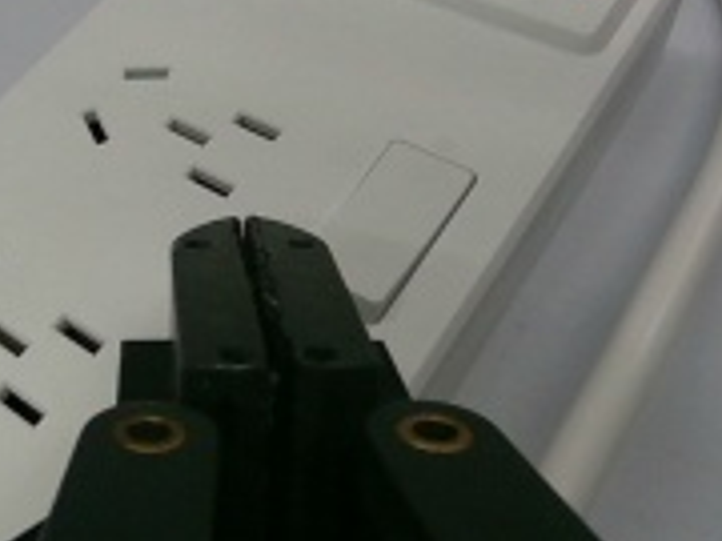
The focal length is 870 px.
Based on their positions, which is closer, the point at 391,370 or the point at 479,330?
the point at 391,370

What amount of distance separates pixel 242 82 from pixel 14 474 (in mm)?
72

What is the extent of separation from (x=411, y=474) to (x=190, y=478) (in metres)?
0.02

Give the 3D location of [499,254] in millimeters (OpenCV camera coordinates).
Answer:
(18, -2, 126)

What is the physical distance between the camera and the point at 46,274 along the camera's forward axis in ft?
0.40

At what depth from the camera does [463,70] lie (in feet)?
0.47

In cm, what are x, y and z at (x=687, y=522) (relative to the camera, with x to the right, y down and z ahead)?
(4.3, 3.4, 13.2)

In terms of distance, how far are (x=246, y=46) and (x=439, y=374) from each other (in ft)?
0.21

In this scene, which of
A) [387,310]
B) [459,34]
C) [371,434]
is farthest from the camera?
[459,34]

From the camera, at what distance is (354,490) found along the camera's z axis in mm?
78

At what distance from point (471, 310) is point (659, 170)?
0.06 metres

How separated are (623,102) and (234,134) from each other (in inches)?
2.62

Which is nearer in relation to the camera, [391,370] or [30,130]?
[391,370]

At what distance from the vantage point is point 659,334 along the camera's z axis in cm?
12.6

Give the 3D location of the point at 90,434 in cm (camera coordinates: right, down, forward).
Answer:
(-2.2, 1.4, 7.0)

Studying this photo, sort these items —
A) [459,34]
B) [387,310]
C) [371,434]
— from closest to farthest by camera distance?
1. [371,434]
2. [387,310]
3. [459,34]

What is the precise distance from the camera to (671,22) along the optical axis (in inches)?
6.49

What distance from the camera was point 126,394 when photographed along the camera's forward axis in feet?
0.28

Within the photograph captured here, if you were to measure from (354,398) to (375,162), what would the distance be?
6.1cm

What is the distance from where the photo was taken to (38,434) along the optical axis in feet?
0.36

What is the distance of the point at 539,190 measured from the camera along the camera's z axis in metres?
0.13

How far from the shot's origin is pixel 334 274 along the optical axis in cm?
9.3

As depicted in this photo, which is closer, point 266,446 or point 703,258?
point 266,446
